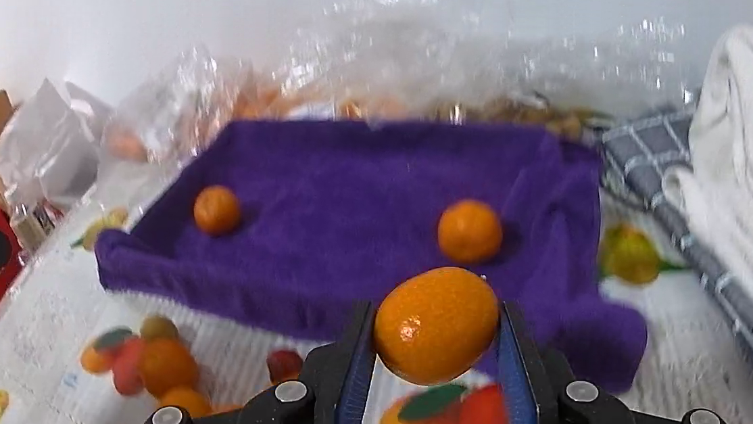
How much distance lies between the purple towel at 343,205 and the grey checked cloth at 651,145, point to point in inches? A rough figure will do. 11 inches
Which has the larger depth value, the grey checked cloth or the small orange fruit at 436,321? the grey checked cloth
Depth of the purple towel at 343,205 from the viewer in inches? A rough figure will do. 13 inches
